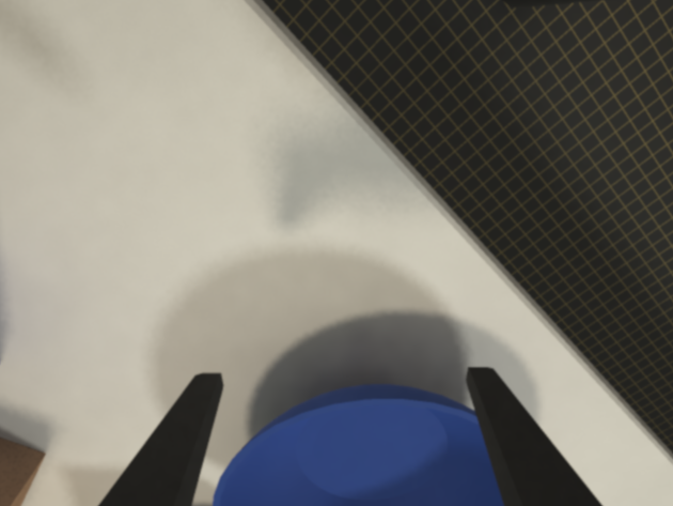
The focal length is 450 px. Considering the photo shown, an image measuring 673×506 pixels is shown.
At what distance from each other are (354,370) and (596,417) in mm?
127

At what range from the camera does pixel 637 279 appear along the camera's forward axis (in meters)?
0.91

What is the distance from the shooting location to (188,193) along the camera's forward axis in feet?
0.56

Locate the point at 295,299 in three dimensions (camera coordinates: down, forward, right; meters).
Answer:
(0.019, 0.191, -0.017)

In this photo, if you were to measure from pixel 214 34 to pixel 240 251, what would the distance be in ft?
0.26

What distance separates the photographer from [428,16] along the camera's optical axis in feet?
2.29

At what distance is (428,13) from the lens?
2.282 ft

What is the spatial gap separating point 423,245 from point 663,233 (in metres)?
0.92

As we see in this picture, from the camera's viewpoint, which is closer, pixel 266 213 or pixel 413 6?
pixel 266 213

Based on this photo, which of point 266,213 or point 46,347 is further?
point 46,347

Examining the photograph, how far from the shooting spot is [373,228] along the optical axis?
0.578ft

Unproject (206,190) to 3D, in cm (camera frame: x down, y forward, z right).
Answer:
(-2.3, 16.9, -4.9)

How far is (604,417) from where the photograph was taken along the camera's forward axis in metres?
0.22

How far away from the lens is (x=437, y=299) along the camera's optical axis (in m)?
0.19

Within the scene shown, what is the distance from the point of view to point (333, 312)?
19.4 cm

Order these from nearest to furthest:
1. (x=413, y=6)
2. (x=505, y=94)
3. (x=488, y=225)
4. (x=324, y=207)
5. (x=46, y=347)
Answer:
(x=324, y=207) → (x=46, y=347) → (x=413, y=6) → (x=505, y=94) → (x=488, y=225)

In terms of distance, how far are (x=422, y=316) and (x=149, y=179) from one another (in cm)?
12.3
